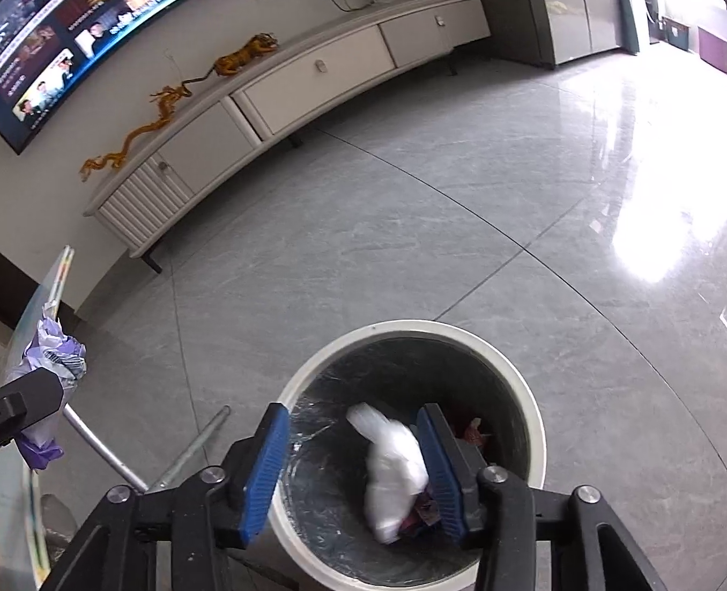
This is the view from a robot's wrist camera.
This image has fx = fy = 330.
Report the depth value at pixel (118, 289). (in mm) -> 1232
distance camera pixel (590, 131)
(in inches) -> 30.0
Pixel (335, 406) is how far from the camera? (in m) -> 0.331
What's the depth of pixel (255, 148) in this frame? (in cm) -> 104.9
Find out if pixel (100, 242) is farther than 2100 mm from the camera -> no
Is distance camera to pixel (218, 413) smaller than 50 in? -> yes
